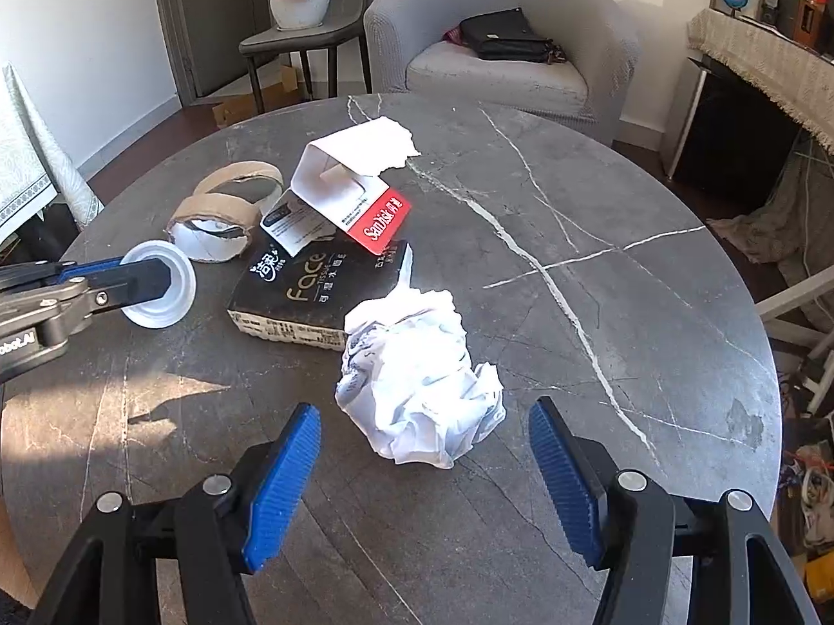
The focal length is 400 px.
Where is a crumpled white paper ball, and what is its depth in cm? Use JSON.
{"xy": [417, 380], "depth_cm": 12.1}
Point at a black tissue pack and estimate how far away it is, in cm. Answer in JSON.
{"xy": [301, 298], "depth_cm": 15.5}
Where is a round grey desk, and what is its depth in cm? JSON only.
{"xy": [650, 318], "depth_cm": 17.2}
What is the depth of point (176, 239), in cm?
18.8
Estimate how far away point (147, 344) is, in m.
0.163
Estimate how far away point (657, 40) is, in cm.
104.7
